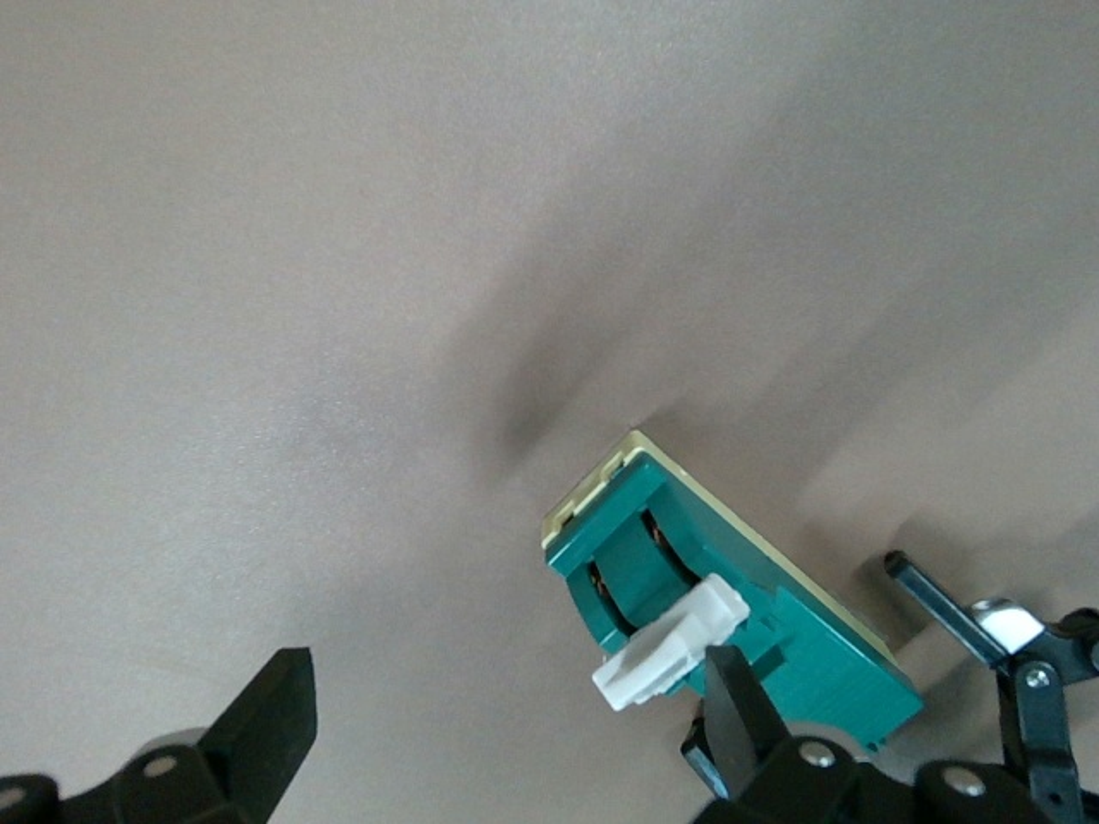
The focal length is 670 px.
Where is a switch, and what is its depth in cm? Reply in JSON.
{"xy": [754, 608], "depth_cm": 17.2}
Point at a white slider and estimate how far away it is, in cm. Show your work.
Location: (672, 644)
Opposite edges: (607, 701), (734, 590)
Apparent span = sqrt((734 - 607)^2 + (701 - 590)^2) = 169 px
Physical span ≈ 4.3 cm
Depth = focal length * physical span / apparent span = 670 * 4.3 / 169 = 17.0 cm
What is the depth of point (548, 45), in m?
0.17
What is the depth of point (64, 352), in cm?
20.4
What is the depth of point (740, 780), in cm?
11.7
